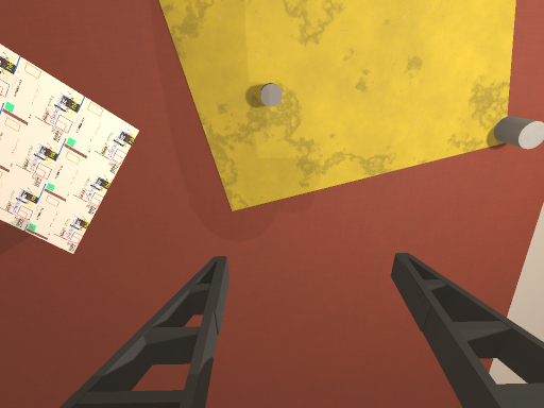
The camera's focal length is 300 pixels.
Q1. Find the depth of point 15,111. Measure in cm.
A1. Approximately 34.1 centimetres.

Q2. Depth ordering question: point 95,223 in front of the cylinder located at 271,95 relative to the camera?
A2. No.

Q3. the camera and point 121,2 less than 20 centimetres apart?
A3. No.

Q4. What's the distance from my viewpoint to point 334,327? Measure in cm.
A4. 50.3 centimetres, roughly.

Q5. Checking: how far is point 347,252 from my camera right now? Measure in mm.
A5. 442 millimetres, roughly.

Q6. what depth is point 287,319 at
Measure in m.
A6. I'd estimate 0.491 metres.

